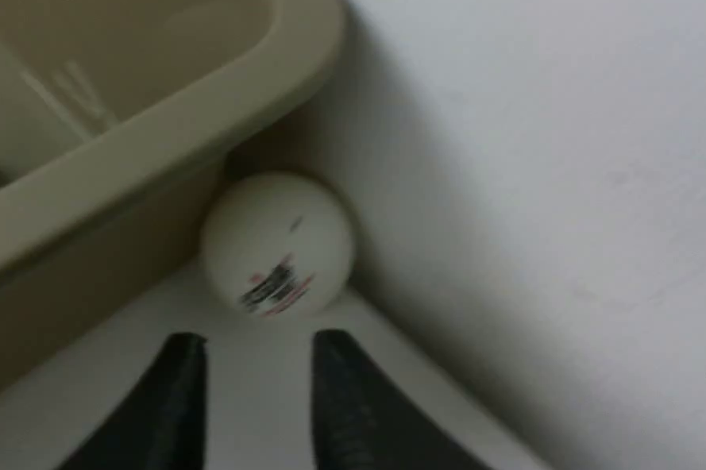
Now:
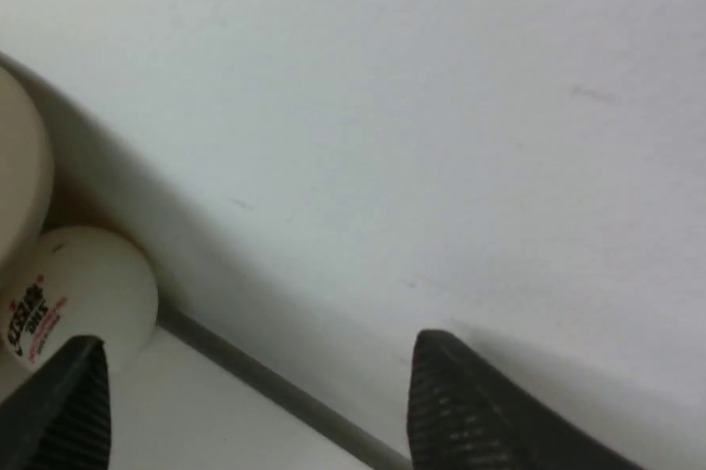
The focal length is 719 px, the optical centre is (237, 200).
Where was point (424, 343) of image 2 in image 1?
on the gripper
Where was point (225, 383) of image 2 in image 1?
[358, 313]
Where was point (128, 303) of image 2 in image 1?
[302, 186]
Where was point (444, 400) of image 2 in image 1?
on the gripper
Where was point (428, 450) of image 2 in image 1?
on the gripper
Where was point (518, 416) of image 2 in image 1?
on the gripper
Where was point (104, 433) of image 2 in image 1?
on the gripper
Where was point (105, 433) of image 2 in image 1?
on the gripper
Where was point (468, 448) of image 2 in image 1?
on the gripper
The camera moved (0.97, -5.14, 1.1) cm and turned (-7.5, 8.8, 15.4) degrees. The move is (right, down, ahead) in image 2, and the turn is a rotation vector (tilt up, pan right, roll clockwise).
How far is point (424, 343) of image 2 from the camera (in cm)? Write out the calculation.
In image 1: it moves with the camera, so can't triangulate
Depth ~ 11.1 cm
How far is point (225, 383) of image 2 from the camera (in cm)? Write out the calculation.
In image 1: (358, 313)
Lens distortion: small
Corrected for the turn = (358, 313) rotated by (7.5, -8.8, -15.4) degrees = (259, 197)
Disparity in y = 197 - 383 = -186 px
Pixels from centre = 197 - 200 = -3 px
Depth = (focal length * move down - pixels from centre * move ahead) / disparity = (719 * (-5.14) - (-3) * 1.1) / (-186) = (-3695.66 - (-3.3)) / (-186) = -3692.36 / (-186) = 19.9 cm
